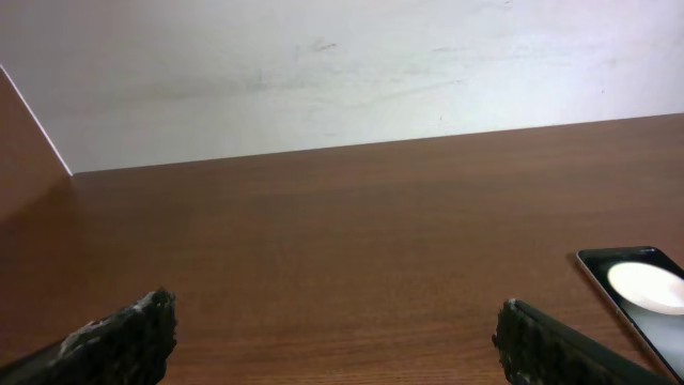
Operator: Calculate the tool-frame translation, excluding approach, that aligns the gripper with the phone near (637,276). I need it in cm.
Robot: right 25.3 cm, down 12.1 cm
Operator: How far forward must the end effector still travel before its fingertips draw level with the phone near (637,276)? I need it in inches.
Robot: 6.4 in
